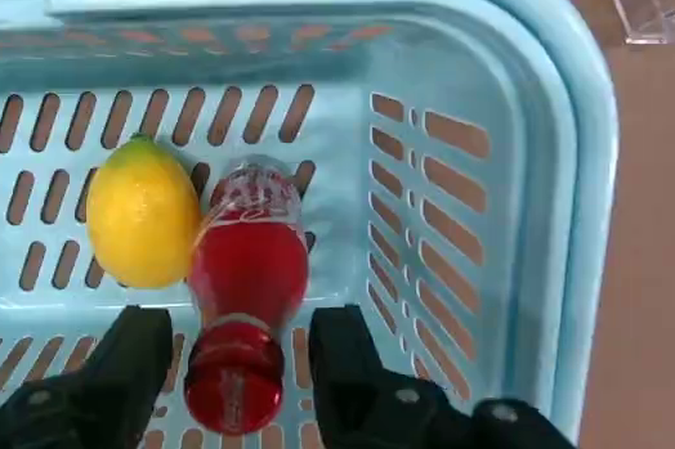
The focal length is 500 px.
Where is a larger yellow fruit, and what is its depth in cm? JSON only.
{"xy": [143, 202], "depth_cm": 26.1}
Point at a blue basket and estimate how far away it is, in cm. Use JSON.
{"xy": [429, 85], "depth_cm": 19.5}
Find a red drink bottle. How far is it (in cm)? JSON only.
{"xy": [249, 272], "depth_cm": 18.2}
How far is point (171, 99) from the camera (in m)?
0.30
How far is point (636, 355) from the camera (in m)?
0.35
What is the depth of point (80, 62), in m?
0.29
